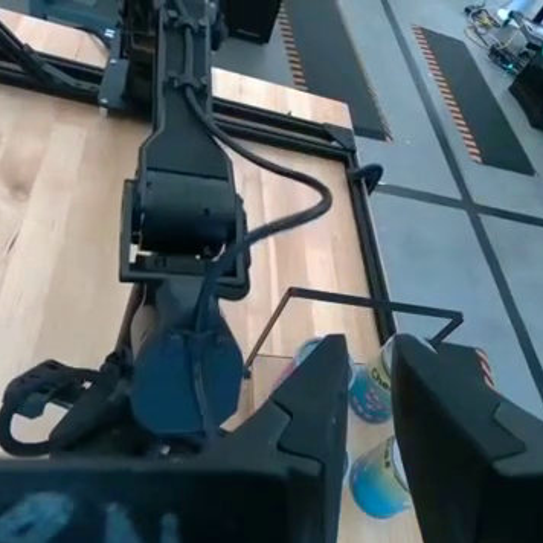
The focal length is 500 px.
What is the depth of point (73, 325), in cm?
55.9
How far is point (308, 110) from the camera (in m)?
0.976
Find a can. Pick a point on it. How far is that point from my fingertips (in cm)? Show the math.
Where the fingertips would meet: at (364, 356), depth ≈ 10.9 cm
Can: at (375, 478), depth ≈ 48.1 cm
Ahead = object depth − fingertip depth = 48.1 − 10.9 = 37.2 cm
Right of the fingertips ≈ 4.7 cm
Down from the fingertips ≈ 18.2 cm
Straight-line distance = √(ahead² + right² + down²) = √(37.2² + 4.7² + 18.2²) = 41.7 cm
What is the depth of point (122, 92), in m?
0.768
